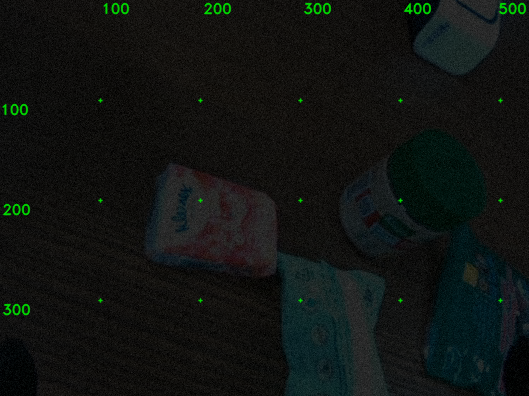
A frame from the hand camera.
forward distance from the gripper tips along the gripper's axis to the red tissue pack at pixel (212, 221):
15.5 cm
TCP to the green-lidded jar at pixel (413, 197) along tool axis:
18.8 cm
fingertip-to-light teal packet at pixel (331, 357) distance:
16.5 cm
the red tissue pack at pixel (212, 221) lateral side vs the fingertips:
Left
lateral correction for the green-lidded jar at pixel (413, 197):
Right by 8.8 cm
